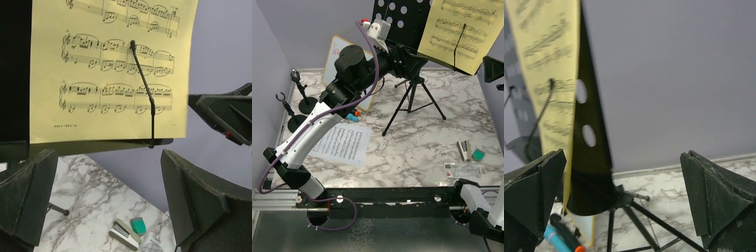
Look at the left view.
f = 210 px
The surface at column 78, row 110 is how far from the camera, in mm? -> about 231 mm
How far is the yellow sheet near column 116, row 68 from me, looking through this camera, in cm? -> about 24.5 cm
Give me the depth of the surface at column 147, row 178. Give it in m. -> about 0.803 m
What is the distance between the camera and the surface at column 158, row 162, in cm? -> about 75.8 cm
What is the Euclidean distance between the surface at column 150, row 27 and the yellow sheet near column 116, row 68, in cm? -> about 6.8 cm
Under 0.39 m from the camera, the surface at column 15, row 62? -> yes
